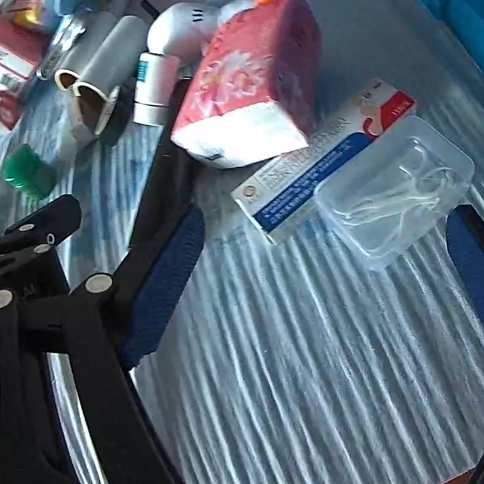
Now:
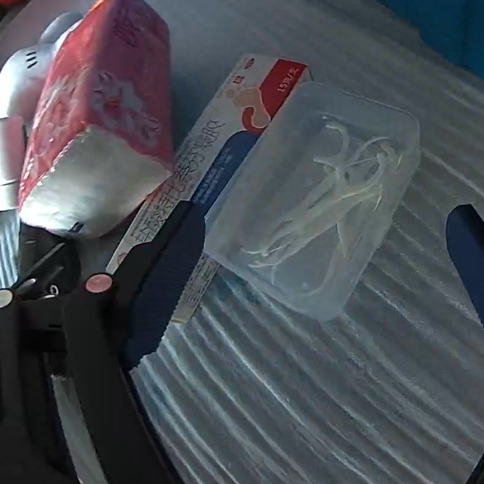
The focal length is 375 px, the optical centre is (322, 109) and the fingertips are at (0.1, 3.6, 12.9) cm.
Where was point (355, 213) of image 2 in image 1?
[414, 210]
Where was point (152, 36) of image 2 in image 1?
[312, 42]
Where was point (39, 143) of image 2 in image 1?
[216, 94]
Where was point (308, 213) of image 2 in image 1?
[385, 200]
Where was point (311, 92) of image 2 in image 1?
[413, 122]
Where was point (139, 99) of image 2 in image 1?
[300, 89]
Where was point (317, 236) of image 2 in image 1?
[385, 216]
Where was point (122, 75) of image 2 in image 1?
[293, 69]
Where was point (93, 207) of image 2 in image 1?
[237, 148]
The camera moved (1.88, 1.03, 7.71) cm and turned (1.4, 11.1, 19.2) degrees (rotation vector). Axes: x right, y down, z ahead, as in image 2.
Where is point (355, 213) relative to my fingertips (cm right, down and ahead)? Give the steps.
Match in image 1: (414, 210)
Lens distortion: too large to triangulate
Estimated depth ≈ 14.3 cm
Right of the camera = (x - centre x) * depth / focal length = (355 - 322) * 14.3 / 375 = 1.3 cm
Down from the camera = (y - centre y) * depth / focal length = (213 - 109) * 14.3 / 375 = 4.0 cm
Offset = (right, down, depth) - fingertips = (1.3, 4.0, 14.3) - (0.1, 3.6, 12.9) = (1.2, 0.4, 1.4) cm
Between the fingers? maybe
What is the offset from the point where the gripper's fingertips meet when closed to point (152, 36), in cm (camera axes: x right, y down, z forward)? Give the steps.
Match in image 1: (312, 42)
Lens distortion: too large to triangulate
Estimated depth ≈ 17.8 cm
Right of the camera ≈ -8.8 cm
Down from the camera ≈ -3.8 cm
Offset = (right, down, depth) - fingertips = (-8.8, -3.8, 17.8) - (0.1, 3.6, 12.9) = (-8.9, -7.4, 4.9) cm
Between the fingers? no
